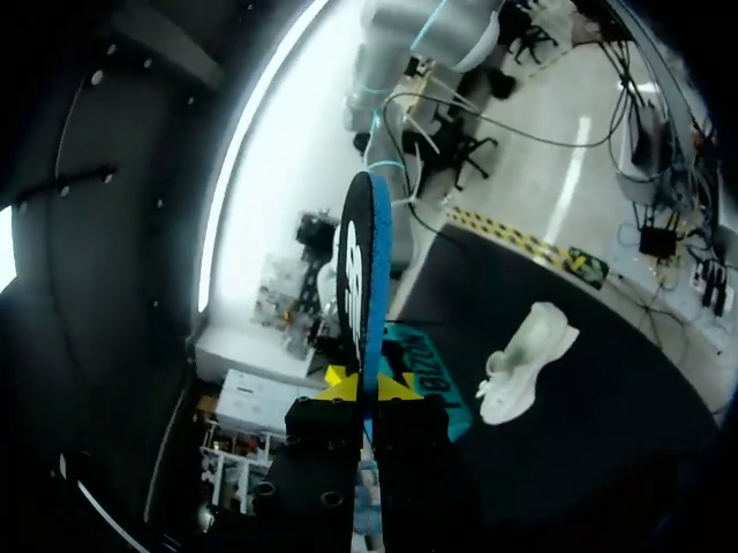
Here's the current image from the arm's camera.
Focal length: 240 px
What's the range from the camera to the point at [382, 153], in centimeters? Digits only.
51.3

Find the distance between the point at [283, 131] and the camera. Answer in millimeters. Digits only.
2555

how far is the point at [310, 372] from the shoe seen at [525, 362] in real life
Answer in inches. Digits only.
144.7

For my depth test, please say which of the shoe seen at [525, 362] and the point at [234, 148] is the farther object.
point at [234, 148]

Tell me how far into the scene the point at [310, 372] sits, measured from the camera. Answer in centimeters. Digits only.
358.3

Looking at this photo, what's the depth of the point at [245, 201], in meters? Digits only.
2.846

